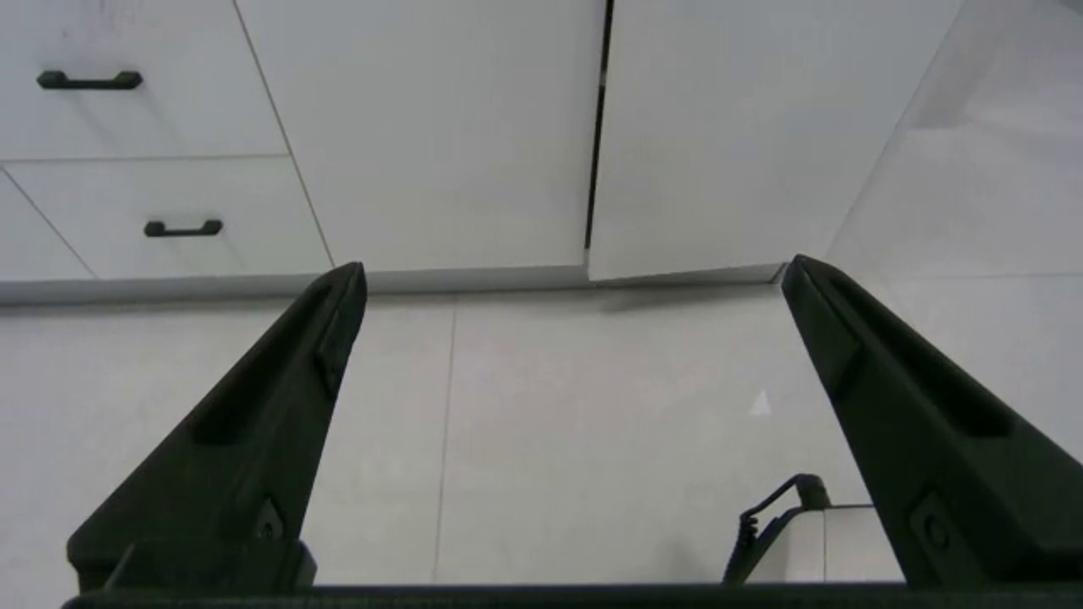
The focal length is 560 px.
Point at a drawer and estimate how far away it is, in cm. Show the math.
Position in the image: (98, 197)
Opposite edges: (50, 220), (311, 216)
Apparent size = sqrt((311 - 50)^2 + (220 - 216)^2) = 261 px
Physical size ≈ 36.5 cm
Depth = focal length * physical size / apparent size = 560 * 36.5 / 261 = 78.3 cm
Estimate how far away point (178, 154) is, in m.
0.691
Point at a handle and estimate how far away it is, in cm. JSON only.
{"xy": [54, 78], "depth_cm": 60.5}
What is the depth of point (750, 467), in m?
0.761
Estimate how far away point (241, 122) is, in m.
0.659
